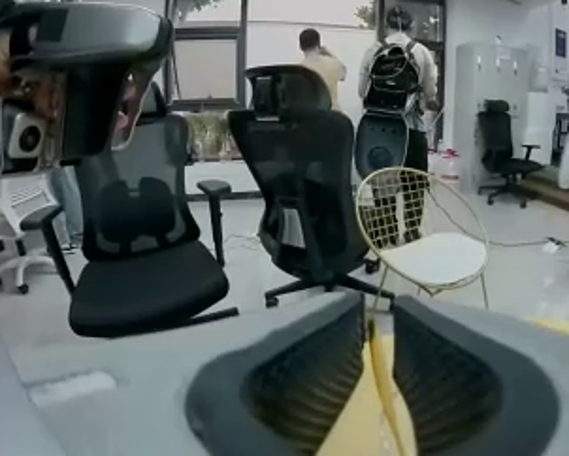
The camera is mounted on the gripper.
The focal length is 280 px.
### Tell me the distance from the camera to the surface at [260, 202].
3.27 meters

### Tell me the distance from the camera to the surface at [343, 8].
2.81 meters

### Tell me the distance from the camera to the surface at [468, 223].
2.17 meters

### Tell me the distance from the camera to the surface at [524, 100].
2.48 meters

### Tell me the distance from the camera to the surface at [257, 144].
1.04 meters

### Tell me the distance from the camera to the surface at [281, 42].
3.01 meters

